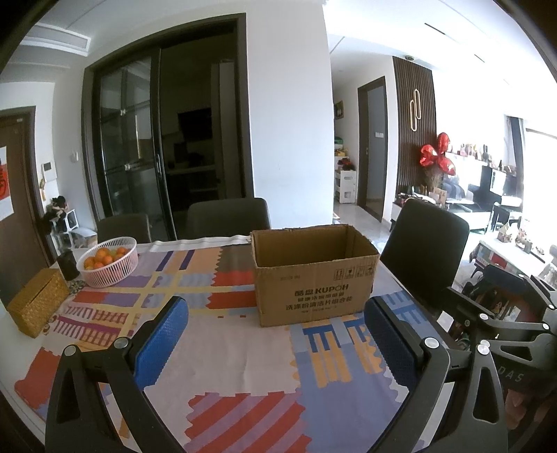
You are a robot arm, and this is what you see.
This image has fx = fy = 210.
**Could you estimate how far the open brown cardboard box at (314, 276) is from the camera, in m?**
Approximately 0.356 m.

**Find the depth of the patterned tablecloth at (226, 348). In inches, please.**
Approximately 14.1 in.

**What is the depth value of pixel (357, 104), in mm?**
Approximately 2909 mm.

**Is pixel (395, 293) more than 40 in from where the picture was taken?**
No.

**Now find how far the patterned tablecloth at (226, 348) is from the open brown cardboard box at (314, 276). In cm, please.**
Approximately 21.3 cm.

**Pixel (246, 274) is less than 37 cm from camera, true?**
No.

